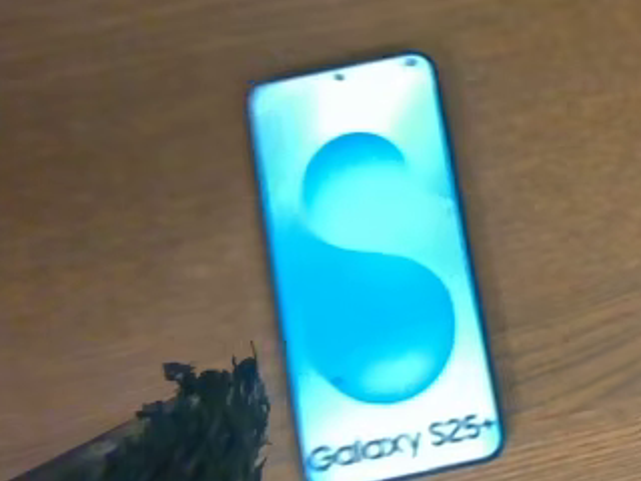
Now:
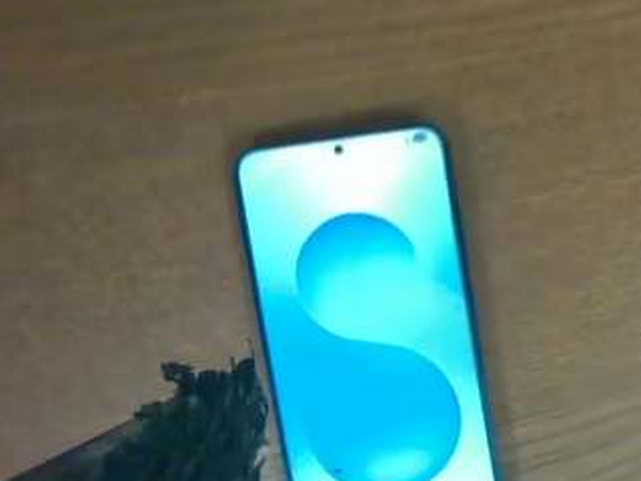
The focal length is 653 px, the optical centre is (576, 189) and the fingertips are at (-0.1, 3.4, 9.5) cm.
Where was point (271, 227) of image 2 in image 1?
[279, 150]
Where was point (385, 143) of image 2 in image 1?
[380, 69]
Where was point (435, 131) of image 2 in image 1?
[425, 57]
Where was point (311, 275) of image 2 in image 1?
[315, 192]
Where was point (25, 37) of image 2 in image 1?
[70, 6]
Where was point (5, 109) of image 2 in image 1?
[49, 66]
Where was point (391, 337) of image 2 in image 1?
[388, 247]
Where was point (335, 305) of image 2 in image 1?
[337, 219]
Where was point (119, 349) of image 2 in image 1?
[138, 277]
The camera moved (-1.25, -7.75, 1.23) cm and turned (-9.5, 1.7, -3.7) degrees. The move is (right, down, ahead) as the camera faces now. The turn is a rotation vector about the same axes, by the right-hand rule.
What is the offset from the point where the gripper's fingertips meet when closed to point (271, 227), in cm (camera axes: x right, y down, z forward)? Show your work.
In image 1: (279, 150)
Lens distortion: small
Without the rotation = (279, 150) rotated by (9.5, -1.7, 3.7) degrees = (254, 17)
Disparity in y = 17 - 227 = -210 px
Pixels from centre = 17 - 189 = -172 px
Depth = (focal length * move down - pixels from centre * move ahead) / disparity = (653 * (-7.75) - (-172) * 1.23) / (-210) = (-5060.75 - (-211.56)) / (-210) = -4849.19 / (-210) = 23.1 cm
Right of the camera = (x - centre x) * depth / focal length = (271 - 576) * 23.1 / 653 = -10.8 cm
Down from the camera = (y - centre y) * depth / focal length = (227 - 189) * 23.1 / 653 = 1.3 cm
From the fingertips = (right, down, depth) - fingertips = (-10.8, 1.3, 23.1) - (-0.1, 3.4, 9.5) = (-10.7, -2.1, 13.6) cm
If I closed now, would that point be between the fingertips? no
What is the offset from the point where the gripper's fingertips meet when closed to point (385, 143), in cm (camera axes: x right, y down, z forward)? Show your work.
In image 1: (380, 69)
Lens distortion: small
Without the rotation = (380, 69) rotated by (9.5, -1.7, 3.7) degrees = (361, -63)
Disparity in y = -63 - 143 = -206 px
Pixels from centre = -63 - 189 = -252 px
Depth = (focal length * move down - pixels from centre * move ahead) / disparity = (653 * (-7.75) - (-252) * 1.23) / (-206) = (-5060.75 - (-309.96)) / (-206) = -4750.79 / (-206) = 23.1 cm
Right of the camera = (x - centre x) * depth / focal length = (385 - 576) * 23.1 / 653 = -6.8 cm
Down from the camera = (y - centre y) * depth / focal length = (143 - 189) * 23.1 / 653 = -1.6 cm
From the fingertips = (right, down, depth) - fingertips = (-6.8, -1.6, 23.1) - (-0.1, 3.4, 9.5) = (-6.7, -5.0, 13.6) cm
If I closed now, would that point be between the fingertips? no
